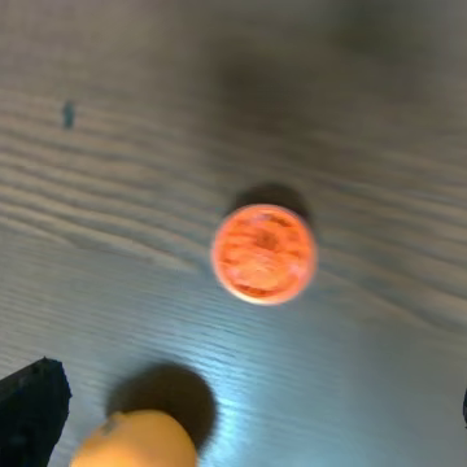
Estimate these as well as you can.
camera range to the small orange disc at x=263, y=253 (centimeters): 21.8
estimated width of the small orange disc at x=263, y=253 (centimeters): 5.5
